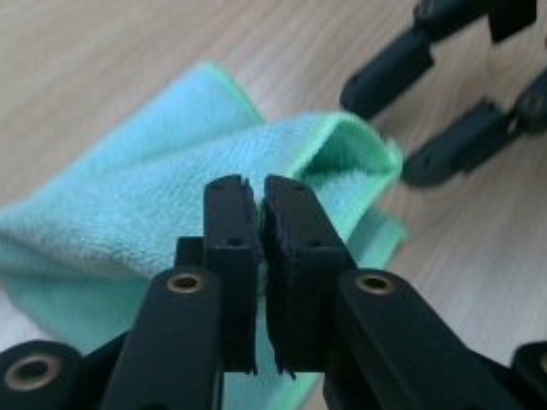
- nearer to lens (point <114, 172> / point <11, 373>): point <11, 373>
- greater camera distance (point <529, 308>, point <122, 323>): point <529, 308>
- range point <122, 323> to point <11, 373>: 10.9 centimetres
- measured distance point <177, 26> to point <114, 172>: 10.1 centimetres
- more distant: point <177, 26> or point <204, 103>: point <177, 26>
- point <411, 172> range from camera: 17.4 centimetres
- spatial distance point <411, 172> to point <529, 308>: 9.6 centimetres
